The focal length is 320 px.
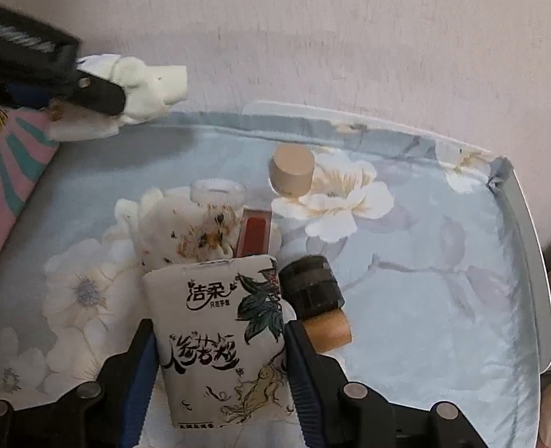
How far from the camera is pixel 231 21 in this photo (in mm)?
212

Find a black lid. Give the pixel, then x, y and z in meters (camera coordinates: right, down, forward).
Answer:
(311, 288), at (0.021, 0.037, 0.184)

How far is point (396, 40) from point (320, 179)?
136 millimetres

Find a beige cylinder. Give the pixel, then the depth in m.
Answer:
[291,170], 0.248 m

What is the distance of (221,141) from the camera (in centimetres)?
29.4

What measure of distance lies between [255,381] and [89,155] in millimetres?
283

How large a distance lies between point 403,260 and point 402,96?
0.449ft

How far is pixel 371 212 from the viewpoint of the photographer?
0.854ft

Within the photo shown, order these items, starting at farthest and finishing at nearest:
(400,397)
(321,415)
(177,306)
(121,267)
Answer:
(121,267) → (400,397) → (177,306) → (321,415)

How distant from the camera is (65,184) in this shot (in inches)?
10.17

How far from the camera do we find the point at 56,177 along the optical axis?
0.262 metres

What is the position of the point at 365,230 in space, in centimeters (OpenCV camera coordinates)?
(7.2, 0.5, 25.0)

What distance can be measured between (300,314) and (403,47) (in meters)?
0.211

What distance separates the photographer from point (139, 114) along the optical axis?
136mm

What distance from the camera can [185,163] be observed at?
0.277 metres

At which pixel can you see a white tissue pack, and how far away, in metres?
(214, 304), 0.101 metres

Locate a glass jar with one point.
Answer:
(218, 193)

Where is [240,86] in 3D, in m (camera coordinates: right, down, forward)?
(-0.027, -0.120, 0.264)

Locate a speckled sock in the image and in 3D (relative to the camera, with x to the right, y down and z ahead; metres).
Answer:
(188, 230), at (-0.055, 0.004, 0.200)

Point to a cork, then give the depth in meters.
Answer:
(330, 332), 0.173 meters

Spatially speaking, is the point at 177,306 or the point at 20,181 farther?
the point at 20,181

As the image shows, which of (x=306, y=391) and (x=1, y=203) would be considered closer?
(x=306, y=391)

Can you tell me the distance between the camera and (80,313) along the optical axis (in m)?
0.196
